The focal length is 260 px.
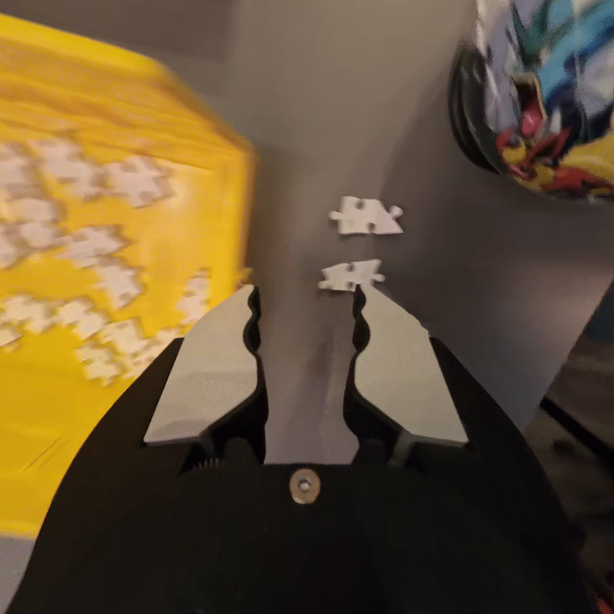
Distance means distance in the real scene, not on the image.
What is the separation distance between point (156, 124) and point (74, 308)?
164 millimetres

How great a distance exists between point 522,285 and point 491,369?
0.074 meters

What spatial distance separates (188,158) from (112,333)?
0.476ft

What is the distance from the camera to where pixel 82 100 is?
0.311 ft

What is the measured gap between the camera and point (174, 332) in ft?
0.663

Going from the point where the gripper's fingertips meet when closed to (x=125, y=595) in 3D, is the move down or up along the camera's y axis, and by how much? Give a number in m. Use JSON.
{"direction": "down", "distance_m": 0.052}

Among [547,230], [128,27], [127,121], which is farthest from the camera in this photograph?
[547,230]

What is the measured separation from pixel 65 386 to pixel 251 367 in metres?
0.224

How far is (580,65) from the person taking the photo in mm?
74

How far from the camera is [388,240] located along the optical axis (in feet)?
0.597

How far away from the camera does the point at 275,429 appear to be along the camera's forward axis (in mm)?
245

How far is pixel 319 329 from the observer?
0.207 m

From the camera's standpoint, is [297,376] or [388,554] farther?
[297,376]

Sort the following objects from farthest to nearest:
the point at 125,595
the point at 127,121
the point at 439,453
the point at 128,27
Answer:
1. the point at 128,27
2. the point at 127,121
3. the point at 439,453
4. the point at 125,595

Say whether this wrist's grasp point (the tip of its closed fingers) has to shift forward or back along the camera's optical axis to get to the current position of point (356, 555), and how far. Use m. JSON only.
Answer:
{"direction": "back", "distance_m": 0.102}

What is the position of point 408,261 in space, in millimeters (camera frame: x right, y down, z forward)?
(74, -33, 187)

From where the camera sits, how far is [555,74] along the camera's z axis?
7.9 centimetres

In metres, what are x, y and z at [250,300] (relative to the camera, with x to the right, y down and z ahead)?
(-0.024, -0.003, 0.112)

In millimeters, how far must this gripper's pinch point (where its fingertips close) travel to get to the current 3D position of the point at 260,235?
65

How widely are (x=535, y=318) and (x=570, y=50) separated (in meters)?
0.184

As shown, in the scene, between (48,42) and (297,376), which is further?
(297,376)

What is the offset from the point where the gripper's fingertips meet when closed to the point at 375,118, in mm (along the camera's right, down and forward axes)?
(42, -104, 14)

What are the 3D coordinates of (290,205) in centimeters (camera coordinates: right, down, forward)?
(-1.1, -6.8, 17.4)

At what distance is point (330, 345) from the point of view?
21.2 centimetres

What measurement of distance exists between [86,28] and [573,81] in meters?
0.227

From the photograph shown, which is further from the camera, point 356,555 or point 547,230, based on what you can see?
point 547,230

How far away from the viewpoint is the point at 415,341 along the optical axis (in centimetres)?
8.9
